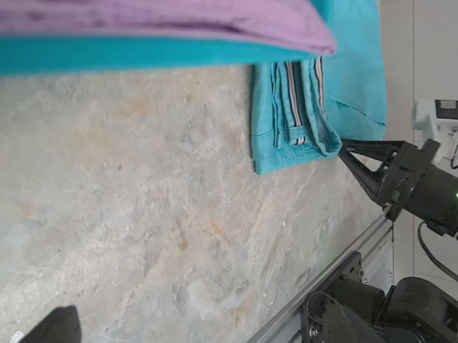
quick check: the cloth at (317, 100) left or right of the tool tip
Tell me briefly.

Hmm, right.

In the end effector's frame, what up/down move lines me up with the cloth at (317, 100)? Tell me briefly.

Move the gripper 6.2 cm down.

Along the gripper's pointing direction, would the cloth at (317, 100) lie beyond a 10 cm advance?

Yes

